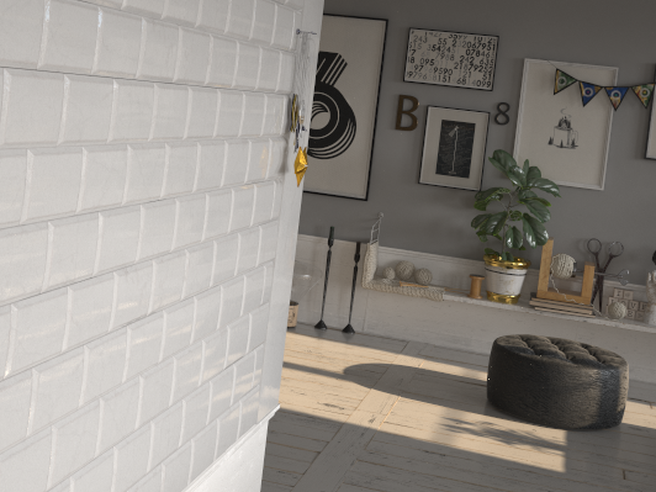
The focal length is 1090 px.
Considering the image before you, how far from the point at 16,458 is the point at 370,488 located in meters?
2.97

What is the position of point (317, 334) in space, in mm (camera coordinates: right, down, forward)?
(-72, 574, 7274)

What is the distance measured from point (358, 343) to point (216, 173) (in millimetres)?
4731

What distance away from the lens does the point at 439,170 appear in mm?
7285

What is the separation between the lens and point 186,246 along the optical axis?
241 centimetres

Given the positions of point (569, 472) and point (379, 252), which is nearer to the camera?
point (569, 472)

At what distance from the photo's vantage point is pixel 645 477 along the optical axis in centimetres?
521

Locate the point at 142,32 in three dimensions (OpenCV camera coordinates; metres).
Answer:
(-0.35, -0.40, 1.99)

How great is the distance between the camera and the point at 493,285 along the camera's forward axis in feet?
23.0

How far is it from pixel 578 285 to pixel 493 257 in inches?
22.4

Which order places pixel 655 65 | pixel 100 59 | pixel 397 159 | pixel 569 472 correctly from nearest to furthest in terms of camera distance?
1. pixel 100 59
2. pixel 569 472
3. pixel 655 65
4. pixel 397 159

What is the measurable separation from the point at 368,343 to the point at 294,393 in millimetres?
1462

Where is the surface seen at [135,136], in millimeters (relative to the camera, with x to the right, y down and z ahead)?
(-362, -205, 2024)

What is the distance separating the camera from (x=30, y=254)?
1693mm

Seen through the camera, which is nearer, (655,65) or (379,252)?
(655,65)

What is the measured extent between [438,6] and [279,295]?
437 centimetres

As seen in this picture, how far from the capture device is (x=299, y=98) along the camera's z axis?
3.16 m

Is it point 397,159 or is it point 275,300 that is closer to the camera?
point 275,300

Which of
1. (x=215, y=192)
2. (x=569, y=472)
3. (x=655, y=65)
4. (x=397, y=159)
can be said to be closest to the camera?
(x=215, y=192)

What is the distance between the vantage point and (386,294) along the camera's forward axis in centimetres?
748

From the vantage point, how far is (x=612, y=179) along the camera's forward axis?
7068 millimetres

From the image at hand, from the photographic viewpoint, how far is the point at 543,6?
7.04 meters

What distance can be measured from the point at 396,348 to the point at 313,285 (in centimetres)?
68
